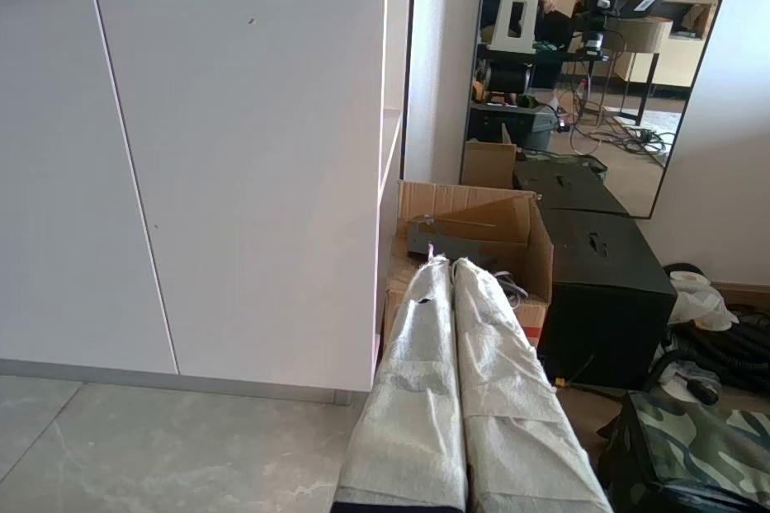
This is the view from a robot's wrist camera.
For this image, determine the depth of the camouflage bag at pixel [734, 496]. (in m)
Approx. 0.752 m
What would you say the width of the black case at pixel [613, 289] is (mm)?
Approx. 237 mm
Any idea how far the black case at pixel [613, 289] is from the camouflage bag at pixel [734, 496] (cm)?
Approx. 42.6 cm
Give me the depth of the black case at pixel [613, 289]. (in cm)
Approx. 104.7 cm
